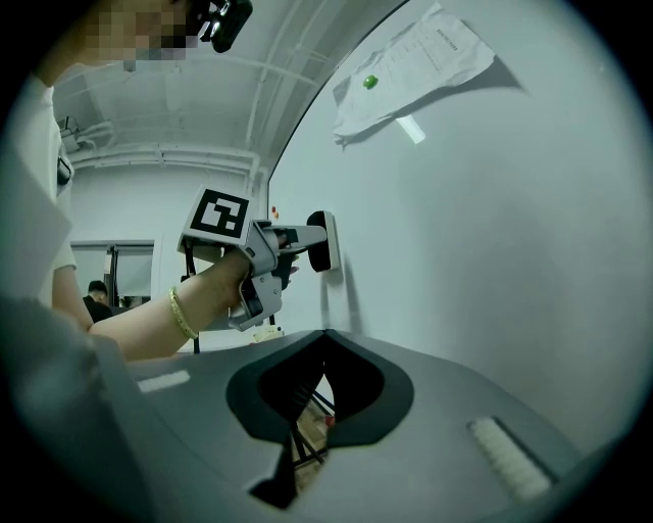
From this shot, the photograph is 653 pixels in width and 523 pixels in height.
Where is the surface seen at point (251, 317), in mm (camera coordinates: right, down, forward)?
(-86, 68, 160)

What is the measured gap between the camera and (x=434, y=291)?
14.5cm

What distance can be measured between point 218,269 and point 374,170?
25.3 cm

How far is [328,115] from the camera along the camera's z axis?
31.1cm

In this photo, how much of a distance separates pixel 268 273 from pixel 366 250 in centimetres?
14.2

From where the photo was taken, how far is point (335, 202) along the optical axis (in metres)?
0.291

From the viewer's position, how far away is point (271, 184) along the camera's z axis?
708 millimetres

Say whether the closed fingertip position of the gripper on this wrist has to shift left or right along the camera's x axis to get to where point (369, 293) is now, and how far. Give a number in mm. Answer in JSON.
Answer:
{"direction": "right", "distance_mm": 71}

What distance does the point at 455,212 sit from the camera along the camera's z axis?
0.413 feet

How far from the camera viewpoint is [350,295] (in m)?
0.253

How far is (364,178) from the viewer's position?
227 mm

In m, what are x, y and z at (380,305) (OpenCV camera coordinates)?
(0.075, 0.067, 0.204)

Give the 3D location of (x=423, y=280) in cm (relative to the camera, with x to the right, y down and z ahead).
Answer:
(10.9, 2.5, 15.5)

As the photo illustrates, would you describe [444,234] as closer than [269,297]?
Yes

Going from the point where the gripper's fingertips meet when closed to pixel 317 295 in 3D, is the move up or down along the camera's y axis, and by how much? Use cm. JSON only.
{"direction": "down", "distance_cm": 3.2}

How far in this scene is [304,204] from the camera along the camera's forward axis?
0.399 metres

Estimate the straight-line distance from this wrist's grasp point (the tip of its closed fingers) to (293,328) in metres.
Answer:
0.400

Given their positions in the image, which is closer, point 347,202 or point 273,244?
point 273,244

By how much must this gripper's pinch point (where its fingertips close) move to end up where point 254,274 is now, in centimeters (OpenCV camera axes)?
(-7.2, -3.5, 5.3)

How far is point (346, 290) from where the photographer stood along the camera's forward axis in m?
0.263

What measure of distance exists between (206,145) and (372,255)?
7.826ft

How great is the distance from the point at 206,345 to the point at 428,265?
1455mm

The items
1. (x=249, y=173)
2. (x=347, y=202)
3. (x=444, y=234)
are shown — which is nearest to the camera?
(x=444, y=234)

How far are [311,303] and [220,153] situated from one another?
2.225 m

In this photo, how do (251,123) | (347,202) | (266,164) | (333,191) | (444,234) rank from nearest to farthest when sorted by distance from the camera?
1. (444,234)
2. (347,202)
3. (333,191)
4. (251,123)
5. (266,164)

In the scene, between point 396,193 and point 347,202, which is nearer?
point 396,193

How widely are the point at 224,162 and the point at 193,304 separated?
90.85 inches
